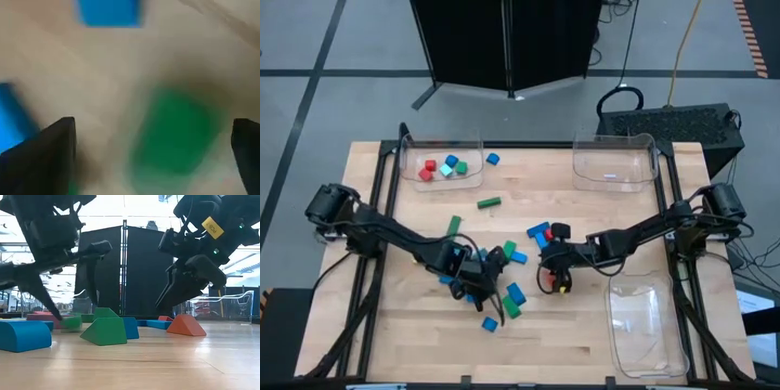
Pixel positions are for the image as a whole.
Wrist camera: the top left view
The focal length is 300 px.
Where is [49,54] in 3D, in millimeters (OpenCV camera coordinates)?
(-40, -21, 148)

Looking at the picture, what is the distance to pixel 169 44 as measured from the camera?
12.3 cm

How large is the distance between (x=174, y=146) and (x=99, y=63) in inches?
1.96

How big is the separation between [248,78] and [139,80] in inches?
1.74

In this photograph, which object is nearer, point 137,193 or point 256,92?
point 256,92

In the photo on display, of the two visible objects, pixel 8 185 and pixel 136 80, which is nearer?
pixel 8 185

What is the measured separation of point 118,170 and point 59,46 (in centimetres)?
6.6

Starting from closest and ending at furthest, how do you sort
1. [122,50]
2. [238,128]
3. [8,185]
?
[8,185], [238,128], [122,50]

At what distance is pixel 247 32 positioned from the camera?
110 millimetres

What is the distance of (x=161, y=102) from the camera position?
121 millimetres

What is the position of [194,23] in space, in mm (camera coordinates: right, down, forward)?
(25, -29, 117)

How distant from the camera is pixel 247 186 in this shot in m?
0.103

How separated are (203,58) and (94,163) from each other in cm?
7.4

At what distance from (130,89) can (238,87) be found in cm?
4.5

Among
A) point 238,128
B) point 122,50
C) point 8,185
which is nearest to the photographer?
point 8,185

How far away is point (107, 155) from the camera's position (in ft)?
0.483

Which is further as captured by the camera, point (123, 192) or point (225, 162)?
point (123, 192)

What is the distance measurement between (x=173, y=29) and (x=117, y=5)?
0.083 feet

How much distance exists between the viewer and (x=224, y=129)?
122mm

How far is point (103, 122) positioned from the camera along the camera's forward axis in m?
0.144

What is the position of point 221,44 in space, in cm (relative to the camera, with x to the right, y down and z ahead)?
(3.5, -2.0, 11.5)

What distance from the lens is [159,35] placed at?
0.406 ft

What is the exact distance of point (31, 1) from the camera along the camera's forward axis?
0.146m
